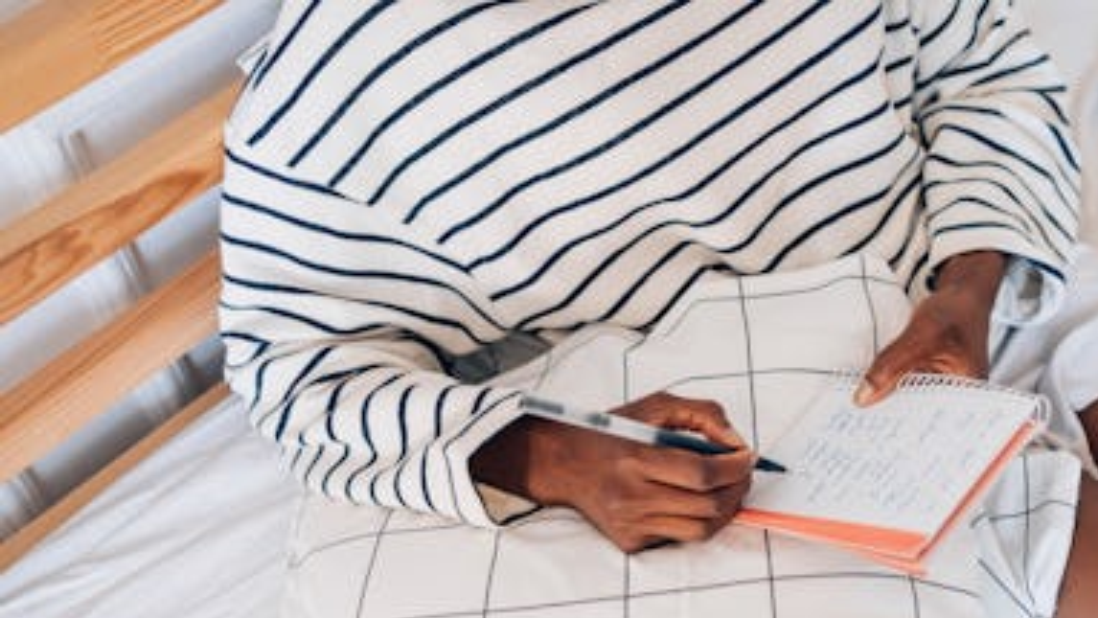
The range from the camera to the notebook at pixel 892,464 is 46.6 inches.
The width across the pen at pixel 630,429 works out to 0.3 inches.
Taking depth into account, the spiral binding at pixel 952,383 and the pen at pixel 630,429 are 7.8 inches apart.
